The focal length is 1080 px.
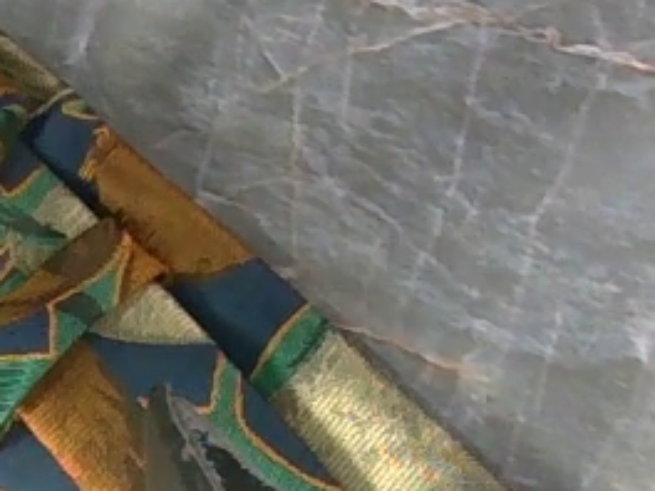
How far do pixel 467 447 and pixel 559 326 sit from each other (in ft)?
0.072

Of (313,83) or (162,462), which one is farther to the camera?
(313,83)

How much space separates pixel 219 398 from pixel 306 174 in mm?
37

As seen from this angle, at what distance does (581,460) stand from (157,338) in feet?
0.205

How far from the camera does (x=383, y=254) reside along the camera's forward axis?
169 millimetres

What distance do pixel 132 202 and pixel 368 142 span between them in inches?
1.43

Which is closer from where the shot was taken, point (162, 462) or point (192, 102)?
point (162, 462)

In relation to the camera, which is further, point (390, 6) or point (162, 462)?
point (390, 6)

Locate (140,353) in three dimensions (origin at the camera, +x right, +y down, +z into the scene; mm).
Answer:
(-29, 16, 163)

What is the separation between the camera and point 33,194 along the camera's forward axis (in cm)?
16.1

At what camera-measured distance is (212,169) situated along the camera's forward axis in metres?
0.174

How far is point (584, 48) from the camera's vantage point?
16.2 centimetres

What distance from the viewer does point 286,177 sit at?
0.171 m

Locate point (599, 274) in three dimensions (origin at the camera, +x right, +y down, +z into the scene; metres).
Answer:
(0.036, 0.004, 0.163)

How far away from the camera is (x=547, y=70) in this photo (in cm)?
16.3

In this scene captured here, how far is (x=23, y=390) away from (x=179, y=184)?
0.042m

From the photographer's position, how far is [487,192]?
0.165m

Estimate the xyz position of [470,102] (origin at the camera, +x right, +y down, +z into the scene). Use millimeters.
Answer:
(19, -20, 165)

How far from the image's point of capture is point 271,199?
172mm

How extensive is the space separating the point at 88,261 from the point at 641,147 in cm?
7.8

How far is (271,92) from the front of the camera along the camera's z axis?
6.74 inches
